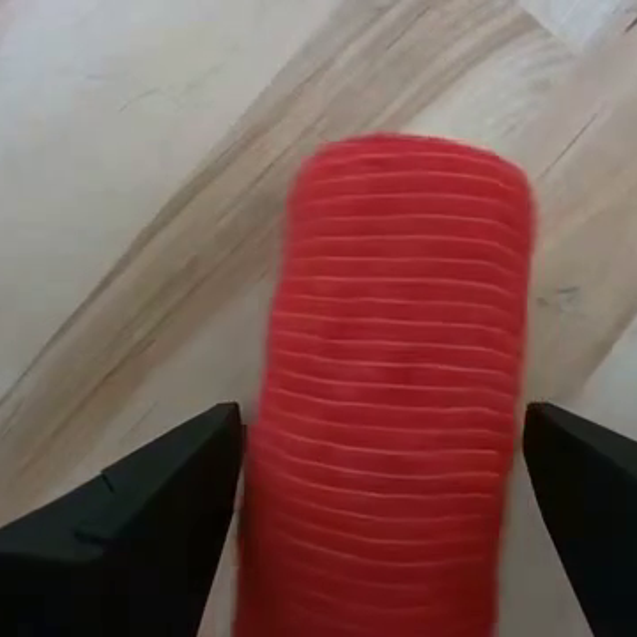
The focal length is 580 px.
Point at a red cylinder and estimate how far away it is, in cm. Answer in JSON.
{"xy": [393, 370], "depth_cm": 8.6}
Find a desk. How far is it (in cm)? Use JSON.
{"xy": [82, 303], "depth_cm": 10.4}
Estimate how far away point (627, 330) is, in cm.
11.7
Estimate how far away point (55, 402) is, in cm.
10.4
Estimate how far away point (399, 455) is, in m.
0.084
